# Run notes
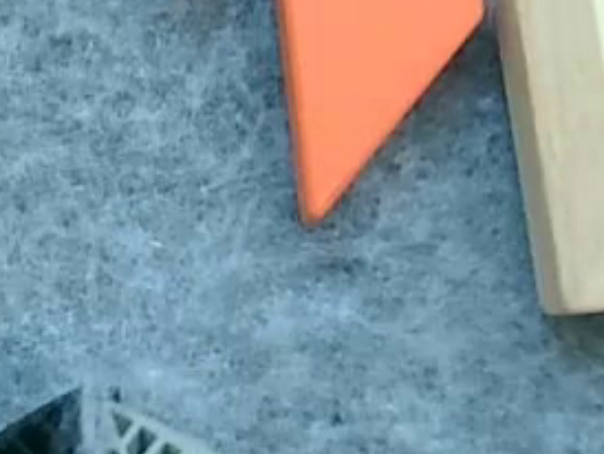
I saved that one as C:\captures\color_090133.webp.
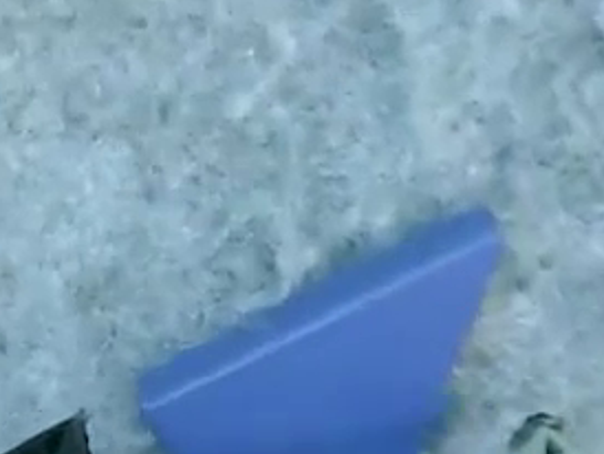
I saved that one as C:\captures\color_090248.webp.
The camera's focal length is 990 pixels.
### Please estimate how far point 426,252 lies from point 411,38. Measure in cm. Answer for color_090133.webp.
2.7 cm

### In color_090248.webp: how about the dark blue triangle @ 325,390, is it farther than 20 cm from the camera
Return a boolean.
false

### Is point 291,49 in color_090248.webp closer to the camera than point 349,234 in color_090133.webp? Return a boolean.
true

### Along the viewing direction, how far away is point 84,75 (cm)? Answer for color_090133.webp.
13.2 cm

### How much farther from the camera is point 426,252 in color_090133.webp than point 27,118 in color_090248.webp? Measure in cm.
2.3 cm

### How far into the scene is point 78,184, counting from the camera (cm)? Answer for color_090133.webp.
13.0 cm

